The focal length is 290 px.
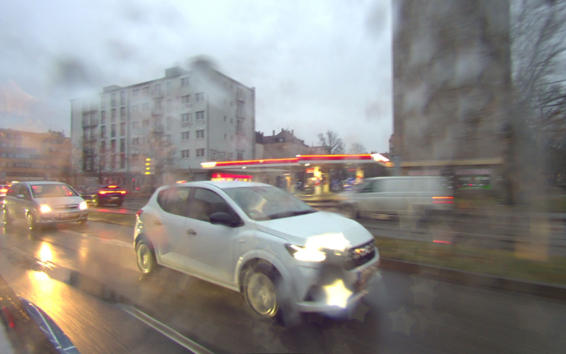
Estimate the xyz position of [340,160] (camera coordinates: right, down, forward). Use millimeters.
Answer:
(6551, -1570, 31295)

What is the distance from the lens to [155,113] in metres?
49.0

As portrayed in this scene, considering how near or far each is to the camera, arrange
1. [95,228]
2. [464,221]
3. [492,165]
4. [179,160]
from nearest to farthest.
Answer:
[95,228] → [464,221] → [492,165] → [179,160]

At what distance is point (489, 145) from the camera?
3466 centimetres

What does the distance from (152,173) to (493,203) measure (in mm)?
36281

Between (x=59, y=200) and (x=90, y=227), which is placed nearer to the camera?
(x=90, y=227)

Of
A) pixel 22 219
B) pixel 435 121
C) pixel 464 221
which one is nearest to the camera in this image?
pixel 22 219

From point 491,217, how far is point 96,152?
61718 millimetres

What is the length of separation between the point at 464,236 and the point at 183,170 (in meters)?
40.8

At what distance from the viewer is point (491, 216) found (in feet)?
50.0

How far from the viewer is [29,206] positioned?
1006cm

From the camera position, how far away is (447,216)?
1203 cm

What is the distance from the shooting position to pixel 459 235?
1169 cm

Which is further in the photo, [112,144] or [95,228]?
[112,144]

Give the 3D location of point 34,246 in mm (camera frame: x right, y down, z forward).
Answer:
(-8223, 2322, 9929)

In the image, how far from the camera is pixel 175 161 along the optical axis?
153 ft

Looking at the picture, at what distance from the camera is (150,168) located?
38.6 metres

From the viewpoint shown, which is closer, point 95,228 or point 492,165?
point 95,228

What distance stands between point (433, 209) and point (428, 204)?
0.25 metres

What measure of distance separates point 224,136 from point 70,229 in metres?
38.7

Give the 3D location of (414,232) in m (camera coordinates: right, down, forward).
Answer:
(5.76, 2.32, 12.44)

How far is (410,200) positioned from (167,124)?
1698 inches

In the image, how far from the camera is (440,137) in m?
37.0
